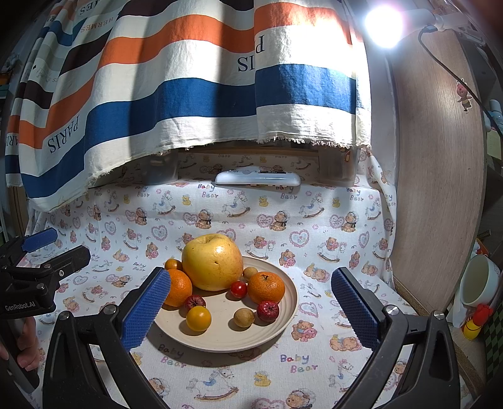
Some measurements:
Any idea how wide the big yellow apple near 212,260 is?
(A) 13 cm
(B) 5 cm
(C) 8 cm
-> C
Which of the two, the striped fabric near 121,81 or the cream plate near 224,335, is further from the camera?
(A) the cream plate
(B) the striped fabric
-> B
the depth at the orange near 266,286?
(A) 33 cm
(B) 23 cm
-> B
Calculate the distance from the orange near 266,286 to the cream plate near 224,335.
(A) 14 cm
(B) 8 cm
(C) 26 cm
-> B
